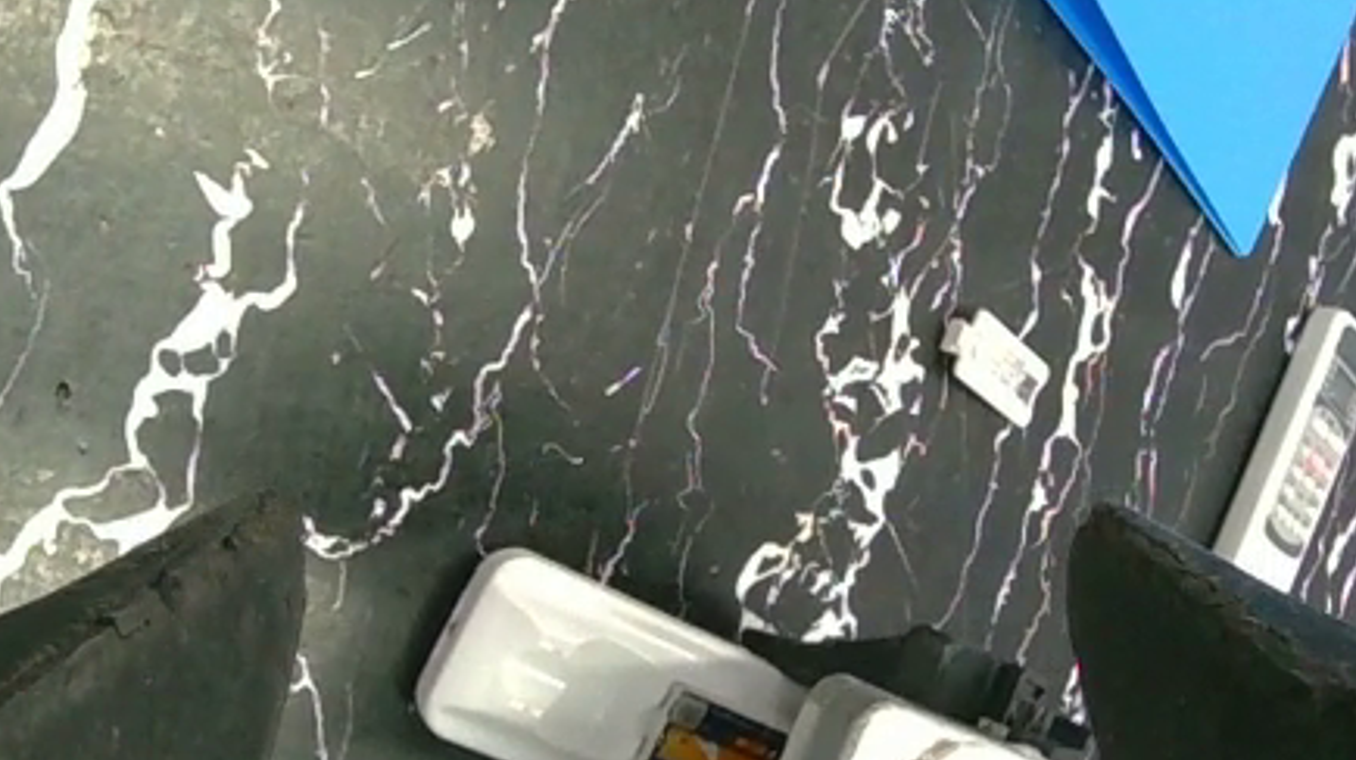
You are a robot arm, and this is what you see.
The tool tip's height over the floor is 172 millimeters.
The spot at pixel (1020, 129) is 0 millimeters above the floor.
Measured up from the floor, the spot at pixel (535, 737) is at 19 millimeters.
